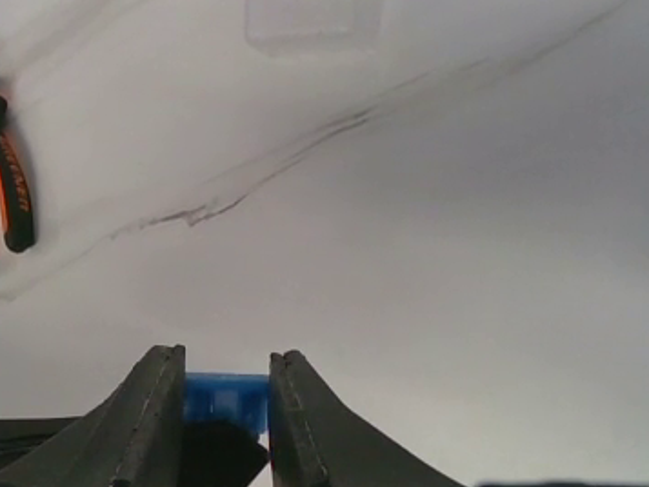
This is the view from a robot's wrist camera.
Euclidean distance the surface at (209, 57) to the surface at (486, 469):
8 inches
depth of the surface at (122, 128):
13 inches
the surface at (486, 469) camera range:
10 inches
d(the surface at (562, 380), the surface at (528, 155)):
3 inches
